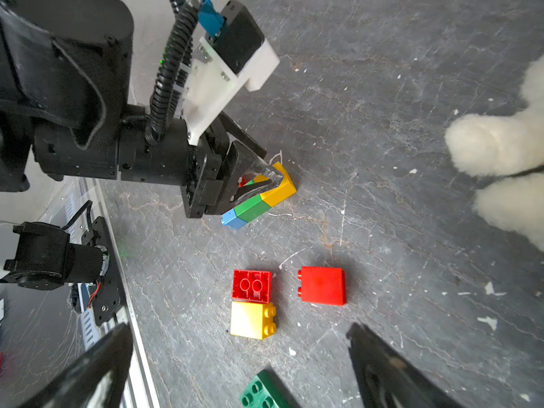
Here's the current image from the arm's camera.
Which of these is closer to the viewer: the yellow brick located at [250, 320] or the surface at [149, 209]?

The yellow brick located at [250, 320] is nearer the lens.

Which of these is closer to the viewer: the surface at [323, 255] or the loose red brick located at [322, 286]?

The loose red brick located at [322, 286] is nearer the lens.

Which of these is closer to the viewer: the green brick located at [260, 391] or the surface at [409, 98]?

The green brick located at [260, 391] is nearer the lens.

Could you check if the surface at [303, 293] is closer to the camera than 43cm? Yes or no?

yes

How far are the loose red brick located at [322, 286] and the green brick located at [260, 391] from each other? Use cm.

Somewhere around 11.9cm.

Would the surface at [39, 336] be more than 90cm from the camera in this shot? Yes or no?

no

